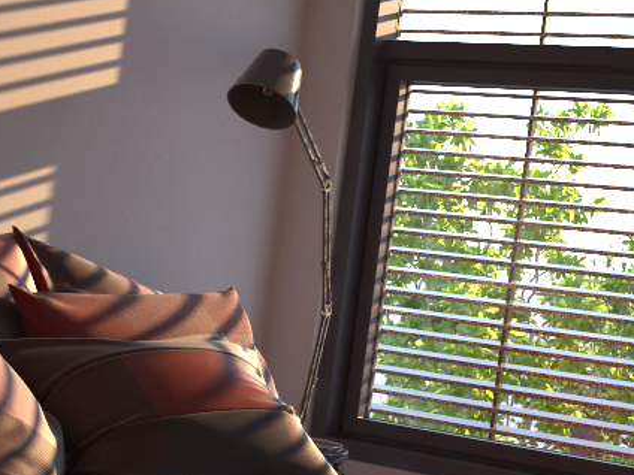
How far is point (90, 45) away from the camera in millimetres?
3859

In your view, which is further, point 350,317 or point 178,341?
point 350,317

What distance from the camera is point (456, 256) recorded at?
447 cm

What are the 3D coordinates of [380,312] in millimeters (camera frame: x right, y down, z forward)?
(221, 263, 4620)

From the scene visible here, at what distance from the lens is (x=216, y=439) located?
2.76m

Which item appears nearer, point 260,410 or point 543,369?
point 260,410

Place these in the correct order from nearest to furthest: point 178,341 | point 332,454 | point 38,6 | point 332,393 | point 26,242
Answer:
point 178,341 → point 26,242 → point 38,6 → point 332,454 → point 332,393

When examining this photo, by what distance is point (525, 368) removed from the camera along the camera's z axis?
429 cm

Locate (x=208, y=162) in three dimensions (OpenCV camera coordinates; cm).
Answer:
(-34, -24, 432)

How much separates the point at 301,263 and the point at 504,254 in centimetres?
72

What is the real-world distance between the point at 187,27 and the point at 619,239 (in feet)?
4.91

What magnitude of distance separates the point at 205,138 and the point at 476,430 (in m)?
1.30

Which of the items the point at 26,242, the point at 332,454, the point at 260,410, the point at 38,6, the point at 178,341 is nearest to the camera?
the point at 260,410

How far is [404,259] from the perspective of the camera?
15.1 ft

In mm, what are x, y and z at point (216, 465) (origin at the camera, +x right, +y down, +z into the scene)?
(-205, 468, 2742)

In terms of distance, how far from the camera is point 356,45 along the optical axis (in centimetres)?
462

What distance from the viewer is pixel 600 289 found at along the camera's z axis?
4.17 meters

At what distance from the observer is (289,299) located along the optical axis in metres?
4.63

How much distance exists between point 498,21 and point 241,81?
124 centimetres

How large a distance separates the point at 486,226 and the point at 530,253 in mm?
189

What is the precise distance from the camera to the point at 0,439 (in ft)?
8.08

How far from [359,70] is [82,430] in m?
2.18
